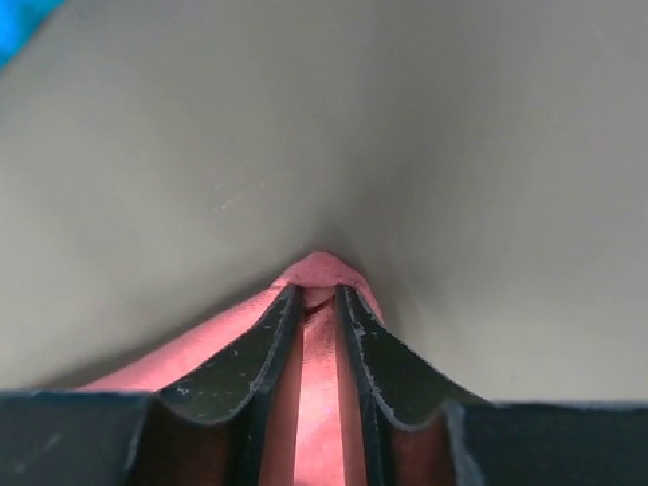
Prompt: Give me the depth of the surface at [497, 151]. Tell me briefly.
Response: Estimated at 12.0 centimetres.

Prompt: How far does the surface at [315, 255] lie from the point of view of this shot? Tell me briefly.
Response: Depth: 14.8 centimetres.

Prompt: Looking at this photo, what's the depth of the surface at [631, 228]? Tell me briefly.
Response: 12.1 centimetres.

